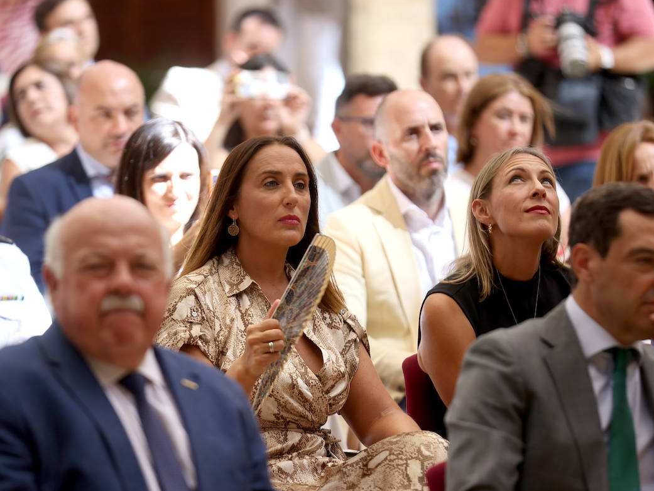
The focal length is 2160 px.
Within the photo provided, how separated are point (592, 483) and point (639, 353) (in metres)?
0.36

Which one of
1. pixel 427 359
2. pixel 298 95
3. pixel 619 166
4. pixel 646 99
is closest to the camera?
pixel 427 359

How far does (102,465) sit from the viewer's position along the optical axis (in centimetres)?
341

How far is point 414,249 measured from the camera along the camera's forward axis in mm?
7854

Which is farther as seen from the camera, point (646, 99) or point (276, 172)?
point (646, 99)

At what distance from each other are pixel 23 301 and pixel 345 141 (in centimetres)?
336

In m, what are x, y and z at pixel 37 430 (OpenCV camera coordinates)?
(-0.45, 0.29, 3.38)

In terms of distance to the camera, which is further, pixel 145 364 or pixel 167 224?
pixel 167 224

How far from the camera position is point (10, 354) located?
3.53 meters

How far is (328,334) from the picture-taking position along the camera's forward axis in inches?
223

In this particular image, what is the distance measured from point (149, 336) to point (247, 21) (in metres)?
10.3

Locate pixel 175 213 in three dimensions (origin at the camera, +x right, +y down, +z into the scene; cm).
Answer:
(-53, -11, 756)

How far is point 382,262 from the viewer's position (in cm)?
756

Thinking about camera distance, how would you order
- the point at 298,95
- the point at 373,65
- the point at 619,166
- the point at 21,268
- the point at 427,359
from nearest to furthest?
the point at 427,359 < the point at 21,268 < the point at 619,166 < the point at 298,95 < the point at 373,65

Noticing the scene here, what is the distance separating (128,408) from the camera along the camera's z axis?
361 centimetres

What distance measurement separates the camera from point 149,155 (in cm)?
757

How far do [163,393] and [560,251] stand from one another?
11.5 ft

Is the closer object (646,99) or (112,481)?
(112,481)

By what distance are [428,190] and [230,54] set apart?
21.0ft

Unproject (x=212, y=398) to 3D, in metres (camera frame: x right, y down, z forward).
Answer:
(-0.20, 0.27, 3.84)

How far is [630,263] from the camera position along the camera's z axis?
13.0ft

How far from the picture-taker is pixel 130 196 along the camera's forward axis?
761 centimetres

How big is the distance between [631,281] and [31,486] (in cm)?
123
